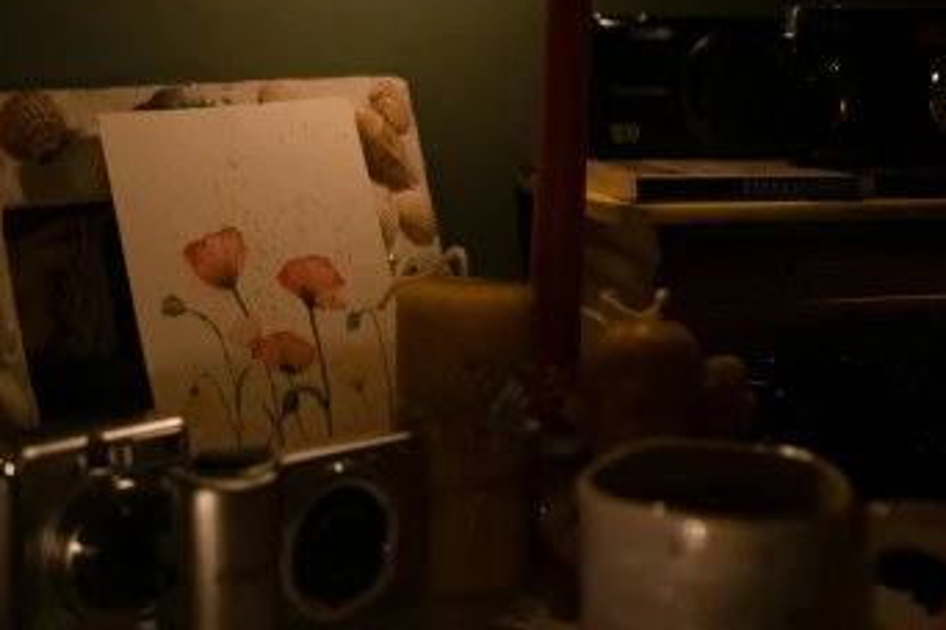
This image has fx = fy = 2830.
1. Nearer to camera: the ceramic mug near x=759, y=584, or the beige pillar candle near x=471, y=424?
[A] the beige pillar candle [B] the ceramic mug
B
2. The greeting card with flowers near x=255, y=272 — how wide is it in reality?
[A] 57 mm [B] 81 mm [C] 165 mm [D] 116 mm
D
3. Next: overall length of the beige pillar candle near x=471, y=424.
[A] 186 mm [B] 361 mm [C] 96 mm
C
